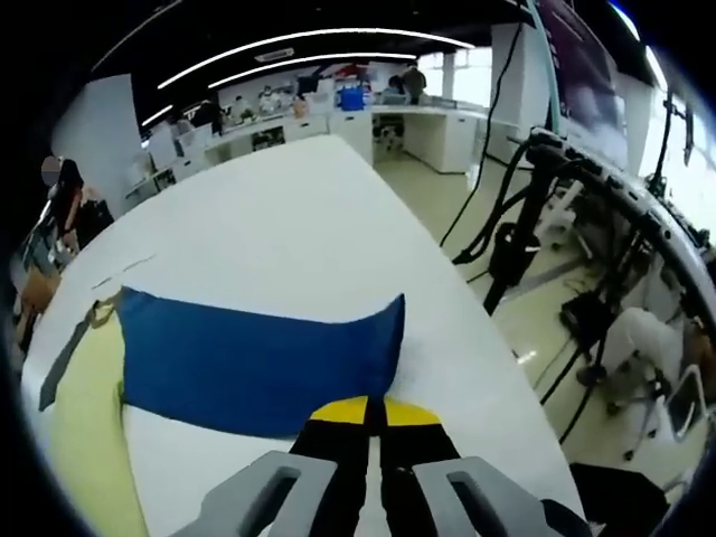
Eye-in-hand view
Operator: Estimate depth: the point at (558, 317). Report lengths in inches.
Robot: 42.1 in
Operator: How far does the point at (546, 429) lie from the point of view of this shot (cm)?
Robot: 11.8 cm
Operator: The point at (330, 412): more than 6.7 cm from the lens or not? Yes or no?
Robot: Yes
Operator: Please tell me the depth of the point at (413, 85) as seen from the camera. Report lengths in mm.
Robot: 2506 mm
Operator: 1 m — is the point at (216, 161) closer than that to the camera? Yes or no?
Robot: No
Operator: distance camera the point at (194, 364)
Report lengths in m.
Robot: 0.141 m
